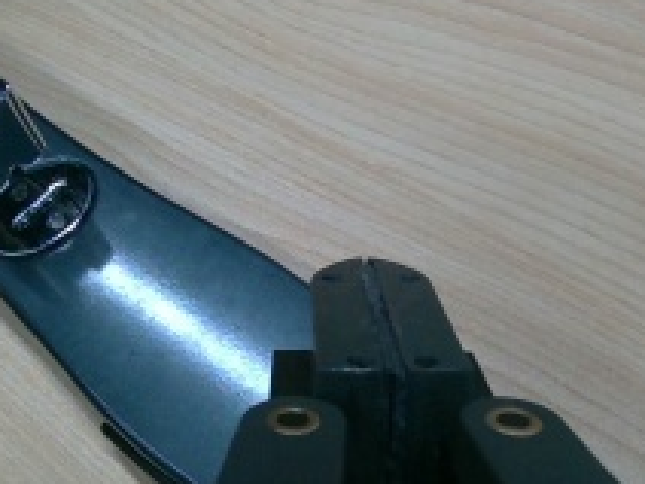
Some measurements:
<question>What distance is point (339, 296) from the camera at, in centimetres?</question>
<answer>8.6 centimetres</answer>
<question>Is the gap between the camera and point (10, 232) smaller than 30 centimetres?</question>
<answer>Yes</answer>
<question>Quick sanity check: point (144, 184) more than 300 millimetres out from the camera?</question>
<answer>No</answer>
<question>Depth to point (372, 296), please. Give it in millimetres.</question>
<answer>87 millimetres</answer>
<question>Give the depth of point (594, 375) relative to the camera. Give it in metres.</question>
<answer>0.143 metres</answer>
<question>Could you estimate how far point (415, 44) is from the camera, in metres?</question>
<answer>0.200 metres</answer>
